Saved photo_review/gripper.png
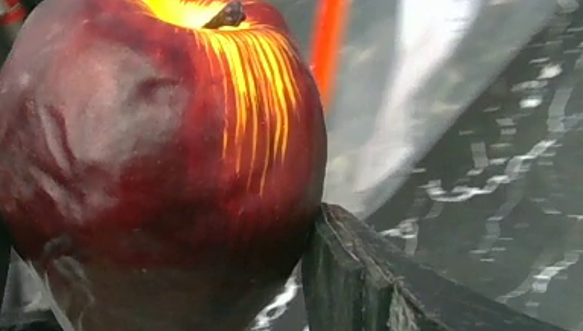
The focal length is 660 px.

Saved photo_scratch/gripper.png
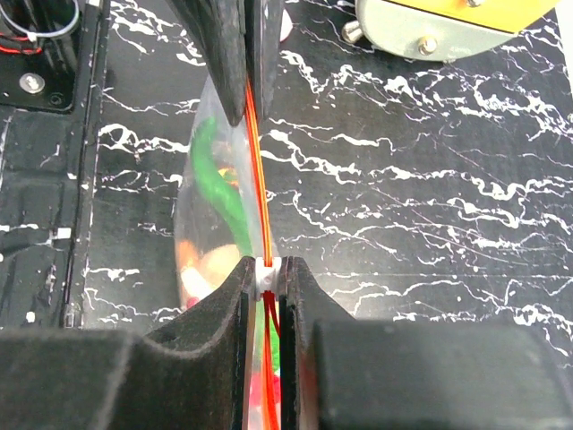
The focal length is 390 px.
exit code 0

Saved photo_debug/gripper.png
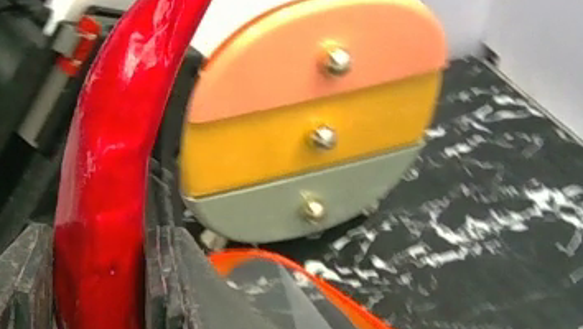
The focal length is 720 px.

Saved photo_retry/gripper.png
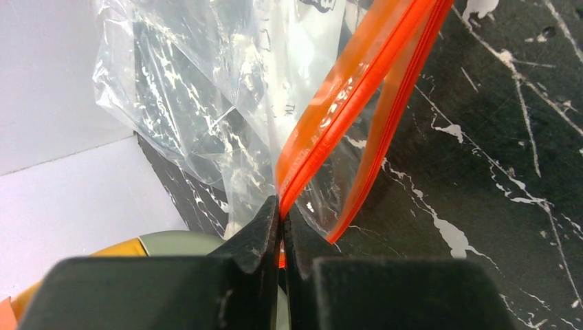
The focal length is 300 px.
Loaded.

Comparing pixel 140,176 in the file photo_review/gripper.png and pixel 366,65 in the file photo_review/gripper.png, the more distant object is pixel 366,65 in the file photo_review/gripper.png.
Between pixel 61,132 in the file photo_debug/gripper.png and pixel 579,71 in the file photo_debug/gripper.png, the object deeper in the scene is pixel 579,71 in the file photo_debug/gripper.png.
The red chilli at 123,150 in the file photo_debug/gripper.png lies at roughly 0.122 meters from the camera.
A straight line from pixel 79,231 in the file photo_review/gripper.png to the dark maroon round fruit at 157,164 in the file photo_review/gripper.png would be 0.019 meters long.
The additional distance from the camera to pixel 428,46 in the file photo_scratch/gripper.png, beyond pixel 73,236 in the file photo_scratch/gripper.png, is 0.110 meters.
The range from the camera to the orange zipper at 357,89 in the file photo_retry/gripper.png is 0.105 meters.
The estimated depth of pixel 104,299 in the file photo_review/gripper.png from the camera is 0.122 meters.
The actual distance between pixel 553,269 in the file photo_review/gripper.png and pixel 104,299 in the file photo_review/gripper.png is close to 0.333 meters.
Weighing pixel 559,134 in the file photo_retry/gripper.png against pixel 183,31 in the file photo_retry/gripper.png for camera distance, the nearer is pixel 559,134 in the file photo_retry/gripper.png.
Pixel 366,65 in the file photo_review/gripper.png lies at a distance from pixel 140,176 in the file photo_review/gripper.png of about 0.419 meters.
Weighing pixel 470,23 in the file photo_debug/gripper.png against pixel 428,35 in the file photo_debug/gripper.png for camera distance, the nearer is pixel 428,35 in the file photo_debug/gripper.png.
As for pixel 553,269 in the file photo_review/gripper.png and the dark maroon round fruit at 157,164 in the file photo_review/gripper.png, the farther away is pixel 553,269 in the file photo_review/gripper.png.
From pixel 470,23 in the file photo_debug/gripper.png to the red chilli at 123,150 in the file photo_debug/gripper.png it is 0.879 meters.
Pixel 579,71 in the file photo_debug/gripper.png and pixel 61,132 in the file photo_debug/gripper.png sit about 0.718 meters from each other.
